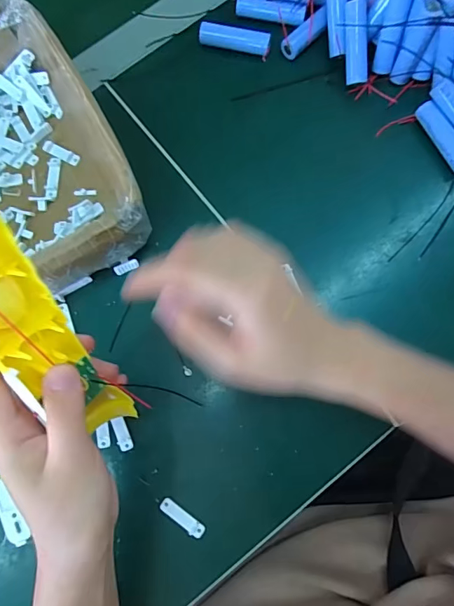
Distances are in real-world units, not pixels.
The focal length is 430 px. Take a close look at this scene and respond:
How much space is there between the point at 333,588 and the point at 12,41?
51.4 cm

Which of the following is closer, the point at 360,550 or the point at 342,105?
the point at 360,550

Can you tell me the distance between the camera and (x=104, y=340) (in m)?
0.359

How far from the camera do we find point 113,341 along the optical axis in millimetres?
357

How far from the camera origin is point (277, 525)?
0.325m

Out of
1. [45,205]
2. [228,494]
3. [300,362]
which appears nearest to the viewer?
[300,362]

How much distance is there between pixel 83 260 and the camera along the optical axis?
30.5 cm

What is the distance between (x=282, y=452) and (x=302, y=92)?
1.056ft

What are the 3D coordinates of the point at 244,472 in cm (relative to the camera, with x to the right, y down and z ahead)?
(1.4, 13.1, 33.2)

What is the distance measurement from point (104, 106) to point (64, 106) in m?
0.036

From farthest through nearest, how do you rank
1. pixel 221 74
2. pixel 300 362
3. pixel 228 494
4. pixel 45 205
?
1. pixel 221 74
2. pixel 45 205
3. pixel 228 494
4. pixel 300 362

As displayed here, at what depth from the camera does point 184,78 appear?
403 millimetres

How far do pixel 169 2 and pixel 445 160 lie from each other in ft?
0.962

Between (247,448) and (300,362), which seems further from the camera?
(247,448)

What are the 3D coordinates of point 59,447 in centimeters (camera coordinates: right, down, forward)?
(-8.6, 7.5, 22.1)

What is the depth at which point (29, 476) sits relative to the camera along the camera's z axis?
221mm

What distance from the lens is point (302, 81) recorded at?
40.2 cm

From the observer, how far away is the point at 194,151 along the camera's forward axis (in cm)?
39.1

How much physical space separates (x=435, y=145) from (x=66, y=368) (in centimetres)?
34.8

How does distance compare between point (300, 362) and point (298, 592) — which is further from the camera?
point (298, 592)

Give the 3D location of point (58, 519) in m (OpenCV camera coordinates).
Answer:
(-0.087, 0.112, 0.221)

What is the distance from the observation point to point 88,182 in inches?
14.55

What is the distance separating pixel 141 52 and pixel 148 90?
42 mm
